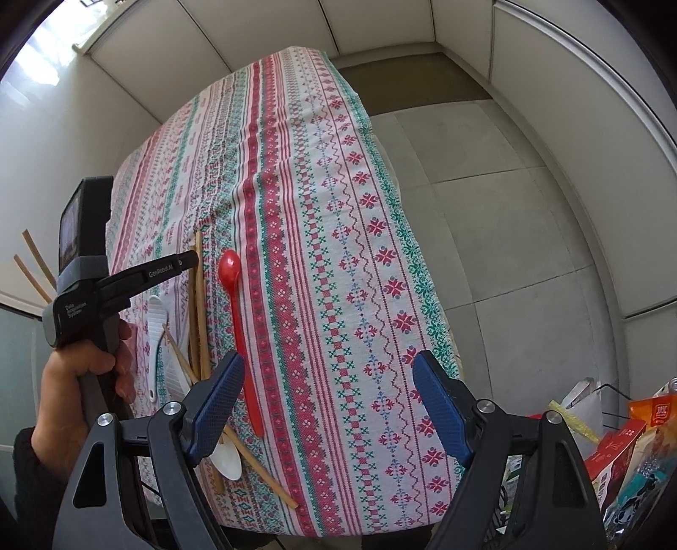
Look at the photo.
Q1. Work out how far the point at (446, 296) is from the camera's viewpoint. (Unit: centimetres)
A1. 48.9 centimetres.

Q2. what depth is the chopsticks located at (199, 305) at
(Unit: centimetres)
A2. 25.2 centimetres.

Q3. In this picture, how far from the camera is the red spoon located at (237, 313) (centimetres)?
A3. 24.3 centimetres.

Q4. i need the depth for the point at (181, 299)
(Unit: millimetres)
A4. 271 millimetres.

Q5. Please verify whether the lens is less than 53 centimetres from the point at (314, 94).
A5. Yes.

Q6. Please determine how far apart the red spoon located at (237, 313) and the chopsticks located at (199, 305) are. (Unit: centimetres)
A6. 4.9 centimetres.

